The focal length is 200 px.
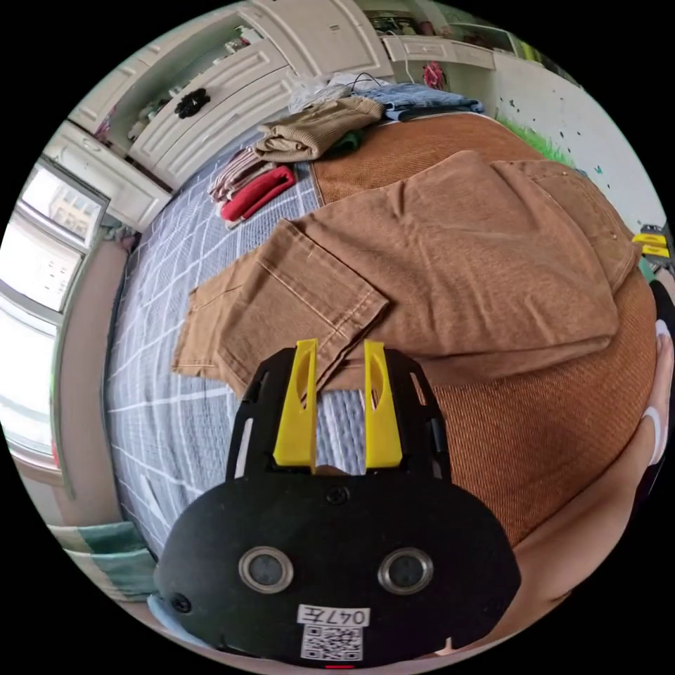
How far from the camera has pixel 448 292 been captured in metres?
0.291

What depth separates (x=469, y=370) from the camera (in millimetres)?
285

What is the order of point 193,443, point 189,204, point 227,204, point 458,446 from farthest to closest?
point 189,204
point 227,204
point 193,443
point 458,446

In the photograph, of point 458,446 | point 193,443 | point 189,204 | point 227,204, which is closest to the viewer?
point 458,446

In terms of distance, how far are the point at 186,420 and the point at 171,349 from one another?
0.333m

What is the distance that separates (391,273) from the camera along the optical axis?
32.4 centimetres

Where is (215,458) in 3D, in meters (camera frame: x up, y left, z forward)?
(-0.329, 0.355, 0.442)

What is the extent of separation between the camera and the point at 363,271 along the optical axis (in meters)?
0.324

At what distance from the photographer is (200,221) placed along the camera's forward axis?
876 millimetres

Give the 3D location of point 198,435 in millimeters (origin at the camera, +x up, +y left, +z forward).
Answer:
(-285, 438, 483)

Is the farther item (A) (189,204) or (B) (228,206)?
(A) (189,204)

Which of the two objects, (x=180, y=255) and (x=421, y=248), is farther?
(x=180, y=255)

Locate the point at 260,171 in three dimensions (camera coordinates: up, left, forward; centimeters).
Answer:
(72.0, 33.3, 60.5)

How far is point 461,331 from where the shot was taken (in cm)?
27.8

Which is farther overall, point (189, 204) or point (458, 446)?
point (189, 204)

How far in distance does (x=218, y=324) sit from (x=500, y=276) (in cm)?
69.2

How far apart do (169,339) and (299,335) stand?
2.440 feet

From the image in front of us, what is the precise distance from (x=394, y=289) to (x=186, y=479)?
2.841 ft

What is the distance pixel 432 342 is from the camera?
0.306 metres

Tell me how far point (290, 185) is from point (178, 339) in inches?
29.69

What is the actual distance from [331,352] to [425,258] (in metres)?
0.237

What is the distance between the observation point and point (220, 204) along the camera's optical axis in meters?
0.703

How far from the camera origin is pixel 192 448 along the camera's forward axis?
483 millimetres
